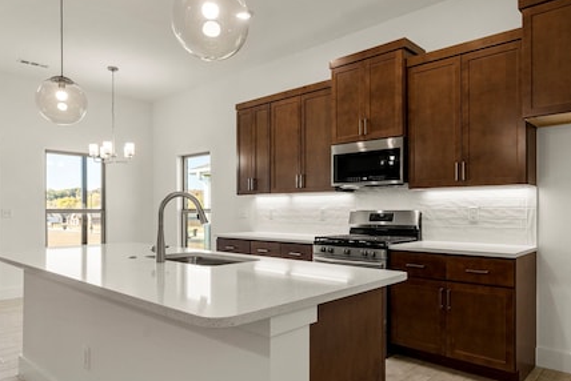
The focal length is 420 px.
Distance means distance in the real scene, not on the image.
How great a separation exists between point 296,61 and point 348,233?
212cm

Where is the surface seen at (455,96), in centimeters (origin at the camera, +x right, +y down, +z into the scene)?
(132, -73, 328)

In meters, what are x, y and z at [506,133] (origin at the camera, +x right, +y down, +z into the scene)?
(1.59, -0.41, 3.02)

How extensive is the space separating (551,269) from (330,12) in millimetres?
2844

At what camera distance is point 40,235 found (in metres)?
5.88

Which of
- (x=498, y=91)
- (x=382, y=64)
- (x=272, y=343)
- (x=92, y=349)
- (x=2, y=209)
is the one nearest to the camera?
(x=272, y=343)

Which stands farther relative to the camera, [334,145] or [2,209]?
[2,209]

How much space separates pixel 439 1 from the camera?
3690mm

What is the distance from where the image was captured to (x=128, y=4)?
3792 millimetres

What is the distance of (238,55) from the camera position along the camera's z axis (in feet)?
16.5

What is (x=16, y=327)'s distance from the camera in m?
4.27

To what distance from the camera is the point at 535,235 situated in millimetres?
3152

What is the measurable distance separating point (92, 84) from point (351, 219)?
4.41 meters

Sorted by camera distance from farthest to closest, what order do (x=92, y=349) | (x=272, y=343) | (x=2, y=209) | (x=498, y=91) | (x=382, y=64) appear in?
(x=2, y=209)
(x=382, y=64)
(x=498, y=91)
(x=92, y=349)
(x=272, y=343)

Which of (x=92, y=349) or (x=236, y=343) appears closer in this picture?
(x=236, y=343)

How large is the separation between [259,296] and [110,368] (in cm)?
119

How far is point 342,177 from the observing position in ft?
13.0

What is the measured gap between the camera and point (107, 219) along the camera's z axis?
6.63 metres

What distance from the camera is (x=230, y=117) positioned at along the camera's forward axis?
577 centimetres

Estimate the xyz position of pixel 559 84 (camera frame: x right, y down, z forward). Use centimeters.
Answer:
(176, -68, 270)

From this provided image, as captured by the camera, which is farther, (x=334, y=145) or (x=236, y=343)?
(x=334, y=145)

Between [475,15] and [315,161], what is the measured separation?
6.23 ft

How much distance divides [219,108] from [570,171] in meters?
4.31
